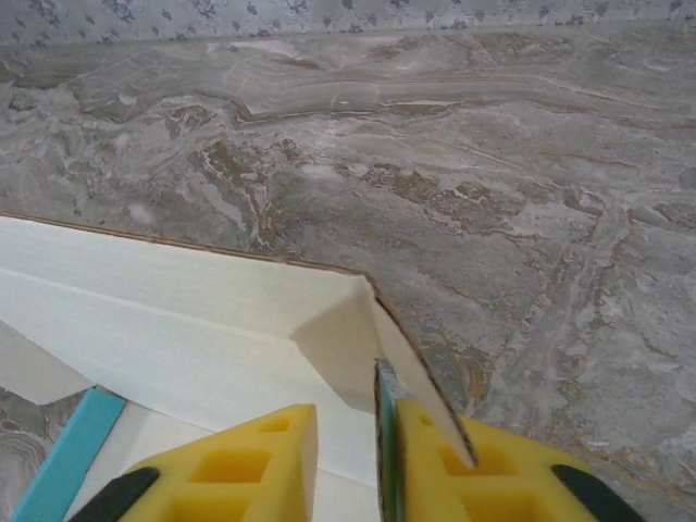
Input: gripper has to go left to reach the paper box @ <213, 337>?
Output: yep
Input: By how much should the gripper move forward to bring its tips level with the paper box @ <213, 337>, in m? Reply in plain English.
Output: The paper box @ <213, 337> lies ahead of the gripper tips, along the gripper axis, by 0.025 m.
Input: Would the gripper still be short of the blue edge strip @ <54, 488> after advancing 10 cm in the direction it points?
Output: nope
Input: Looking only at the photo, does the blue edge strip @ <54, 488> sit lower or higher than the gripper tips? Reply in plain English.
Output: In the photo, the blue edge strip @ <54, 488> appears lower than the gripper tips.
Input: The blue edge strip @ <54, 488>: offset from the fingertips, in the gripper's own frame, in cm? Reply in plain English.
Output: In the gripper's frame, the offset from the fingertips to the blue edge strip @ <54, 488> is 15.4 cm left, 12.8 cm down and 7.9 cm forward.
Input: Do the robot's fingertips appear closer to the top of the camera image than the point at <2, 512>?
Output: Yep.
